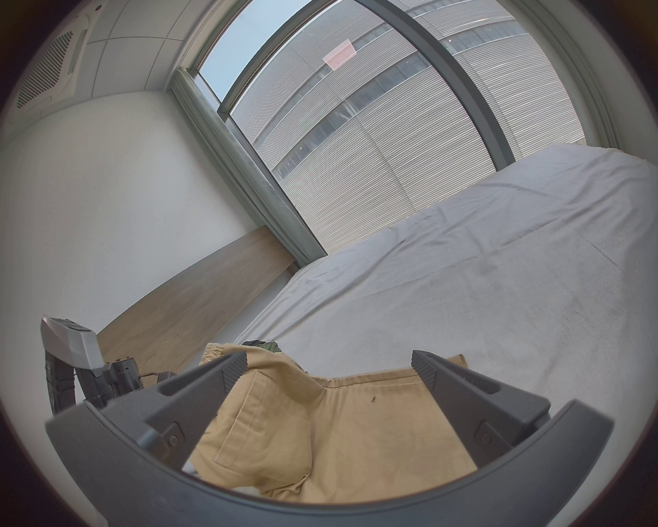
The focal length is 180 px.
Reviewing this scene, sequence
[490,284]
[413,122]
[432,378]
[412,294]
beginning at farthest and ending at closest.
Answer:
[413,122]
[412,294]
[490,284]
[432,378]

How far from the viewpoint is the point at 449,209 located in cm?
64.3

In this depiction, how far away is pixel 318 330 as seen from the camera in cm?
49.6

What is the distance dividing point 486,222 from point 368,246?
0.562 meters

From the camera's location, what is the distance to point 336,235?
1.354m

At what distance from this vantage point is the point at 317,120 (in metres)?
1.013

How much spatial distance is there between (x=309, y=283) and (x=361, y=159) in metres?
0.847

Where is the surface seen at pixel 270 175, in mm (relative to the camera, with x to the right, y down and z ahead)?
(-466, -713, 1311)

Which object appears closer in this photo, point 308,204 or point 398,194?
point 398,194

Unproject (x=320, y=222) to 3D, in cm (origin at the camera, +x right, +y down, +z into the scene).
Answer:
(-5.6, -32.3, 136.1)

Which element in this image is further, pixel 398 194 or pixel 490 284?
pixel 398 194

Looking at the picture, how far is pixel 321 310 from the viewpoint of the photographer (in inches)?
23.26

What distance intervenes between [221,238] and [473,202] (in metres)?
1.447

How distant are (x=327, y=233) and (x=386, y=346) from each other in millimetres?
1148

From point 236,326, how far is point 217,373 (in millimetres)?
1069

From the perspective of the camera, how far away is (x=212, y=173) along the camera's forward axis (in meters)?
1.238

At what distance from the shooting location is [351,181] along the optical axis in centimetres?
113.3

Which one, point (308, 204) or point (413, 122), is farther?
point (308, 204)

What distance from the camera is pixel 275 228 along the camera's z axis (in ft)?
4.413

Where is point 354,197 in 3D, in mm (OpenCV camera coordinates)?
(184, -456, 1174)

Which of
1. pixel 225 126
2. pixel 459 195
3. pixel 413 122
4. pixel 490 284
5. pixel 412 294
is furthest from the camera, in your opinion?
pixel 225 126

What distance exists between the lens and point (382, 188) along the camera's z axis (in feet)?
3.522

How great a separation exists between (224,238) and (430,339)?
131.6cm
